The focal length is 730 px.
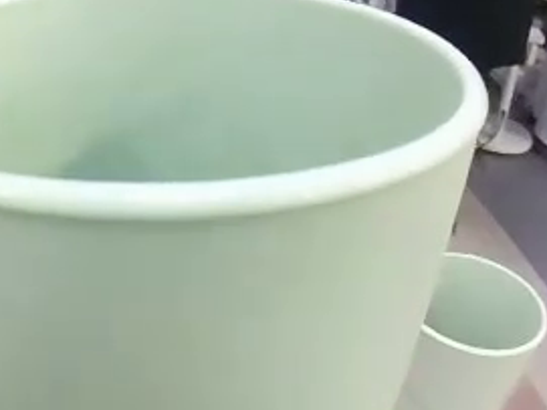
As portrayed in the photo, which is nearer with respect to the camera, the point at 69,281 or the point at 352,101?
the point at 69,281

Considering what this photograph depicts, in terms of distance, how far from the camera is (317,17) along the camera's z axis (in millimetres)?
111

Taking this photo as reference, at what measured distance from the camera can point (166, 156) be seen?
0.127 m

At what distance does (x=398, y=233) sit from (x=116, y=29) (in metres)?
0.068

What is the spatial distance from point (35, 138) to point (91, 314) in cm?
6.3

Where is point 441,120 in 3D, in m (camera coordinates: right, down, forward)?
(0.021, -0.010, 0.089)

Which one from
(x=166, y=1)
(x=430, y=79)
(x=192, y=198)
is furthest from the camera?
(x=166, y=1)

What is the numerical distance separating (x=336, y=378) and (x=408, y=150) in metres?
0.025

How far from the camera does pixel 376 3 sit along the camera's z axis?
9.569 feet

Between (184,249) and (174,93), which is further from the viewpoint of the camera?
(174,93)

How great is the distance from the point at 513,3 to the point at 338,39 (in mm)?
2121

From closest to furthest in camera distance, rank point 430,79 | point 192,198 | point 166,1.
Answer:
1. point 192,198
2. point 430,79
3. point 166,1

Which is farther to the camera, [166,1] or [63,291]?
[166,1]

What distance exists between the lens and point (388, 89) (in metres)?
0.102

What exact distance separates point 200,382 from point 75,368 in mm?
12

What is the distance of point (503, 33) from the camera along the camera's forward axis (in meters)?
2.070

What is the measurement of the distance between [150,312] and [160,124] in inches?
2.66

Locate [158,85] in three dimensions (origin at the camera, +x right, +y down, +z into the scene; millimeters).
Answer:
(-19, -20, 122)

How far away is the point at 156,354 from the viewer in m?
0.064

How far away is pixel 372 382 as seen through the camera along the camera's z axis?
0.267ft

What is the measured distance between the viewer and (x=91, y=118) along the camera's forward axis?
0.394 ft

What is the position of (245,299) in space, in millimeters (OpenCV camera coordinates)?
(-2, 8, 63)

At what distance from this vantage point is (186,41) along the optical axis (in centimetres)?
11.9
